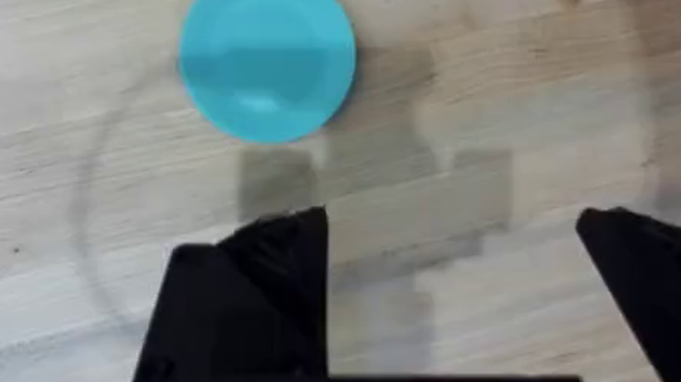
Q: What's the camera depth reading for the teal plate at [267, 51]?
A: 0.368 metres
Q: Not the pixel distance, the real one: how far is the spot at [652, 124] from the teal plate at [267, 51]?
A: 0.280 metres
Q: From where this photo was taken, how far away is the spot at [369, 9]?
A: 0.375 metres
Q: distance from the spot at [418, 292] to the spot at [524, 298]?
A: 0.079 metres
Q: Report the depth value at the spot at [267, 200].
A: 0.386 metres
Q: What's the camera's distance to the spot at [652, 124]?
A: 0.407 metres
